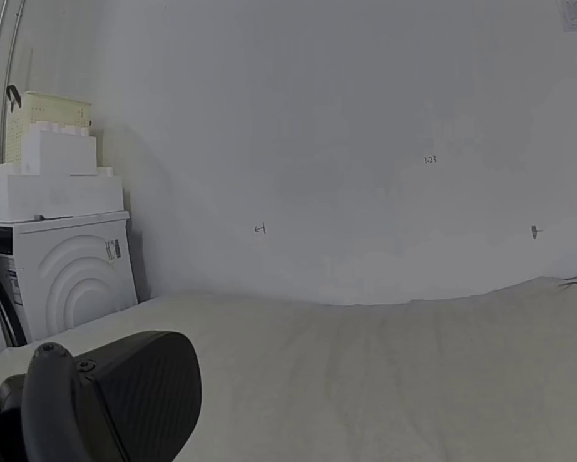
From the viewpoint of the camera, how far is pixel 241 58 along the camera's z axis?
4.272 feet

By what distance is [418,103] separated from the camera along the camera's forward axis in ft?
3.534

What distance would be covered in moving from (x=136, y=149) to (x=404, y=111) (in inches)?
47.21

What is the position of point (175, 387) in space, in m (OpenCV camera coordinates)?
(-0.033, 0.043, 0.093)

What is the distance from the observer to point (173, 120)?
1.462 meters

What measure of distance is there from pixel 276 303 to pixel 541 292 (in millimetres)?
886

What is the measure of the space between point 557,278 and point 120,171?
187.6 centimetres

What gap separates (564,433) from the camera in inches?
14.15

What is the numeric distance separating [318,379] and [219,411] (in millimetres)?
210

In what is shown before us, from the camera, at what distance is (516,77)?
36.73 inches

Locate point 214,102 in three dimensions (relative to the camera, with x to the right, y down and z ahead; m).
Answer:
(-0.316, -0.497, 1.370)

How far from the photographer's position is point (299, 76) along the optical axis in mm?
1221

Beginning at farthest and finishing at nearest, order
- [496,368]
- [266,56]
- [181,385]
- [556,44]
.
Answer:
[266,56]
[556,44]
[496,368]
[181,385]

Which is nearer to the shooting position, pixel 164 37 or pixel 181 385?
pixel 181 385

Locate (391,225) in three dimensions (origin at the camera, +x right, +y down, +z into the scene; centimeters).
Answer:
(34.6, -1.4, 117.4)

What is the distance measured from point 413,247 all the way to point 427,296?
183 millimetres

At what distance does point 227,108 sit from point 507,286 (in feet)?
4.055

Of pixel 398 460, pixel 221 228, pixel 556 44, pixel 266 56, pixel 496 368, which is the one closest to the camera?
pixel 398 460

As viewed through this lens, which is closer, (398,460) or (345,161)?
(398,460)

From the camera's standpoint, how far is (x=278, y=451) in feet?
1.647

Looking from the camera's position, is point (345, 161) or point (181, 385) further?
point (345, 161)

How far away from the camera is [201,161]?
1.427m

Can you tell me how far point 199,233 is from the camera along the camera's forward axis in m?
1.476
